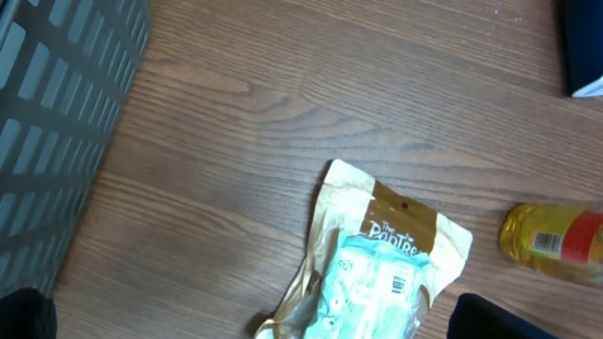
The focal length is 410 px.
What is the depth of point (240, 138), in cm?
39.6
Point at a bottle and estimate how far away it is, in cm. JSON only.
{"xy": [577, 243], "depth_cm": 31.4}
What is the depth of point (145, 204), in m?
0.392
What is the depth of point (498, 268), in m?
0.392
